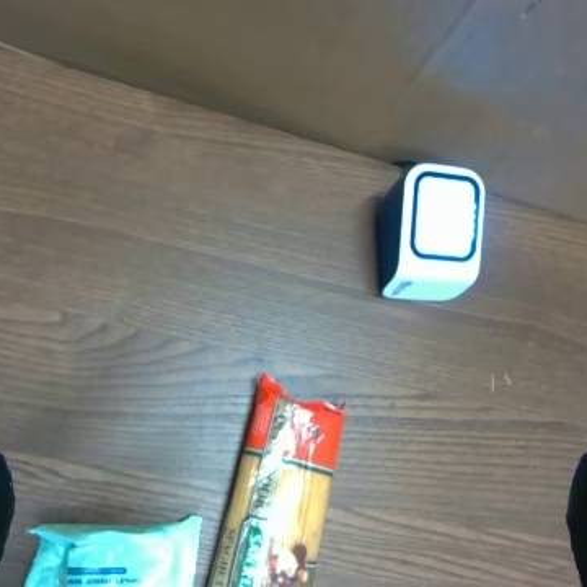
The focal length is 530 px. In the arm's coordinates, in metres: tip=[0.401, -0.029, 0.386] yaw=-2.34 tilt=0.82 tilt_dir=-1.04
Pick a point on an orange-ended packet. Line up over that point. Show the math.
Orange-ended packet: pixel (268, 551)
Where the gripper would land: (153, 472)
Gap right in the picture ≈ 0.094 m
Gap up in the picture ≈ -0.060 m
Picture right, in the arm's axes = (cos(yaw), sin(yaw)) = (cos(-2.34), sin(-2.34)) = (-0.696, -0.718)
Picture up, in the arm's axes = (-sin(yaw), cos(yaw)) = (0.718, -0.696)
Move = gap right * picture right + gap up * picture up = 0.094 * (-0.696, -0.718) + (-0.060) * (0.718, -0.696) = (-0.109, -0.026) m
Target = tip + move = (0.401, -0.029) + (-0.109, -0.026) = (0.292, -0.055) m
Length of the move = sqrt((-0.109)^2 + (-0.026)^2) = 0.112 m
Lined up before the move (within 0.02 m)? 0.112 >= 0.02, so no
